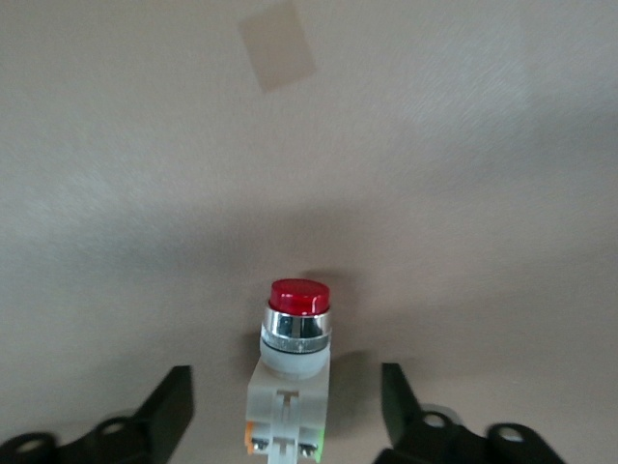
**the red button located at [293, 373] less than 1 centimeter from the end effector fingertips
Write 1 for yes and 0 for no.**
0

